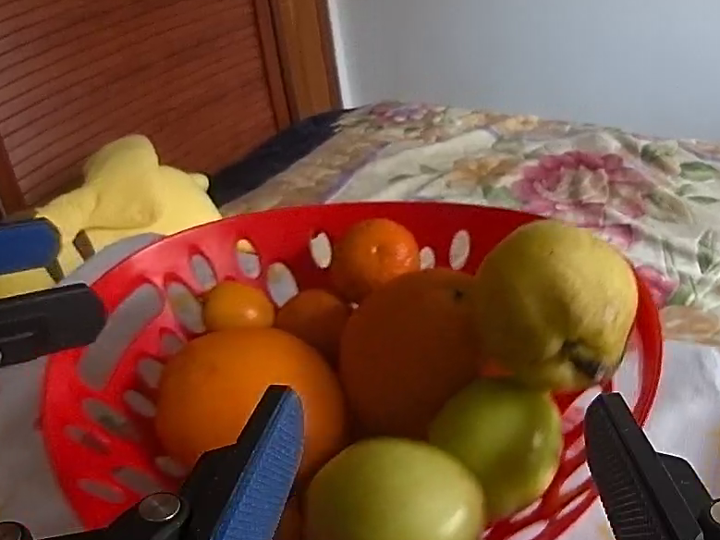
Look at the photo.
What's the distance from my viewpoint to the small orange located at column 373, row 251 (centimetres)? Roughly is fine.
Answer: 28 centimetres
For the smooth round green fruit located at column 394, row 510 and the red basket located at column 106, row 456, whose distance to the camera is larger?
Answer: the red basket
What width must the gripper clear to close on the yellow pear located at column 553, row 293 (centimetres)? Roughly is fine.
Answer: 6 centimetres
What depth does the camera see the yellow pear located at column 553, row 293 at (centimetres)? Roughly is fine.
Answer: 18 centimetres
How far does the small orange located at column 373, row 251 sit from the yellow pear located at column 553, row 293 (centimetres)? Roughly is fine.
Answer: 12 centimetres
